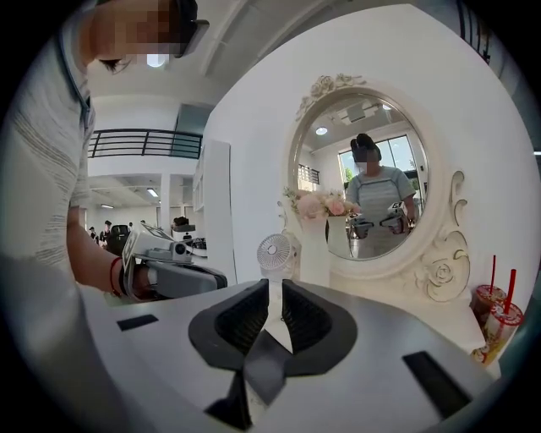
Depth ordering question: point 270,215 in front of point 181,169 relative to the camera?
yes

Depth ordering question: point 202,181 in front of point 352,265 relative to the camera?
no

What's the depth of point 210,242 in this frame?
1.069 metres

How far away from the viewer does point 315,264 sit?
0.337 metres

